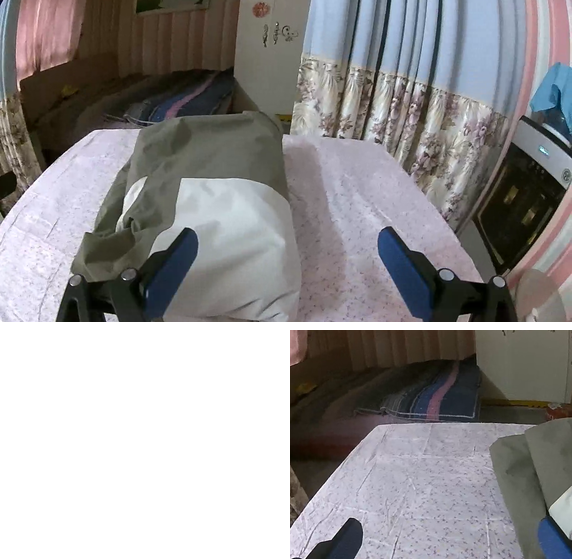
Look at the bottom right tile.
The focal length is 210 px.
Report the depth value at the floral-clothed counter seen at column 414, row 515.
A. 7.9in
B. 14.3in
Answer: B.
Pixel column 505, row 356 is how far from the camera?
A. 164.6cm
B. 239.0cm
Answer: B.
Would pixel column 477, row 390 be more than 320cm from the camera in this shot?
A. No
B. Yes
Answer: A.
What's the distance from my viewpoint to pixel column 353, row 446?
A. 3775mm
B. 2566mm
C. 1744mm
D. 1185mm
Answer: C.
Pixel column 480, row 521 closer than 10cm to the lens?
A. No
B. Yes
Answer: A.
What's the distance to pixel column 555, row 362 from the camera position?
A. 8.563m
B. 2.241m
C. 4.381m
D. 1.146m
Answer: B.
